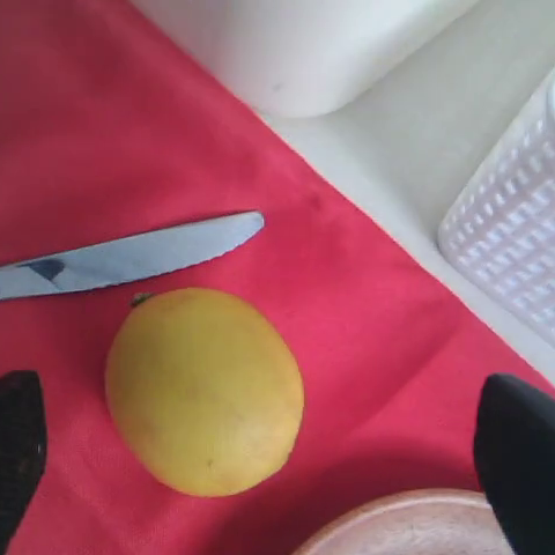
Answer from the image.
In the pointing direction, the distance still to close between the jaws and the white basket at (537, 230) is 7 centimeters.
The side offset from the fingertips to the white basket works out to 9 centimeters right.
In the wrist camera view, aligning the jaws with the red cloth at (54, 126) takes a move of 8 centimeters left and 4 centimeters up.
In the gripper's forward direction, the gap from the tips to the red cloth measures 12 centimeters.
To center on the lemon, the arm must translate left.
